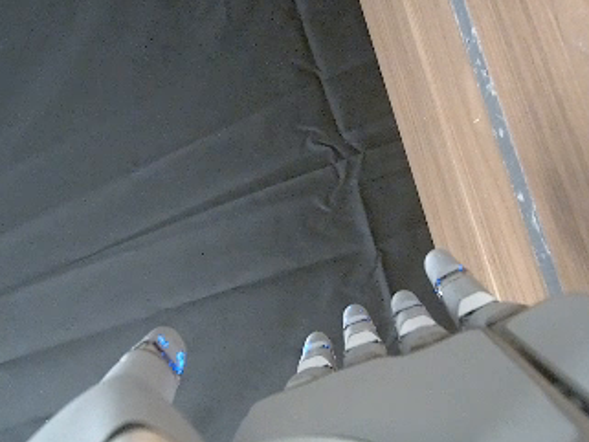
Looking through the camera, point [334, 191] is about 529 millimeters away.
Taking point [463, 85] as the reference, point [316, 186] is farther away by 247 millimeters.
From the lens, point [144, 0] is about 641 millimeters away.
